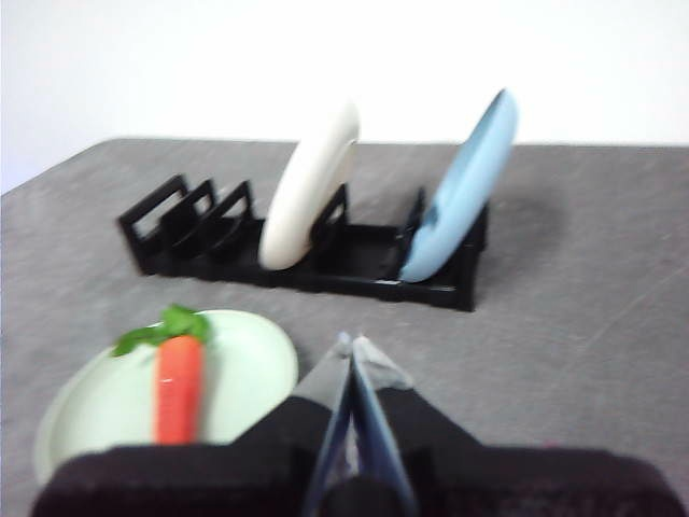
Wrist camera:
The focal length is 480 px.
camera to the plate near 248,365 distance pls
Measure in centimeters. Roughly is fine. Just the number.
44
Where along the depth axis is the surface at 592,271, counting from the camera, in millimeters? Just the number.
487
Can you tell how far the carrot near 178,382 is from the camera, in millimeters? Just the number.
388
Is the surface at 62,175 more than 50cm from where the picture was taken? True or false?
True
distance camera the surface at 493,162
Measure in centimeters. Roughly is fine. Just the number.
38
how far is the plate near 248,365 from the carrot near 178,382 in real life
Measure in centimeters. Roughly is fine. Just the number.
7
